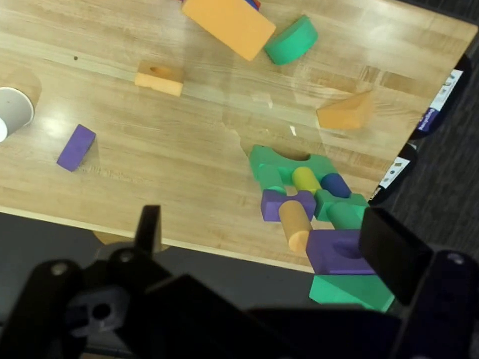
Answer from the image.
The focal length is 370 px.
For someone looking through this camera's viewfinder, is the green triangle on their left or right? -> Right.
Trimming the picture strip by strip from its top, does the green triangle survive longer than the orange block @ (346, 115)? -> Yes.
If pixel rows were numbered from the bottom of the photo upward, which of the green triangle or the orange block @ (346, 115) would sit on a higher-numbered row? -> The orange block.
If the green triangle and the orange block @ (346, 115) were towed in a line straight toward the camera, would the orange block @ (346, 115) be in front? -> No.
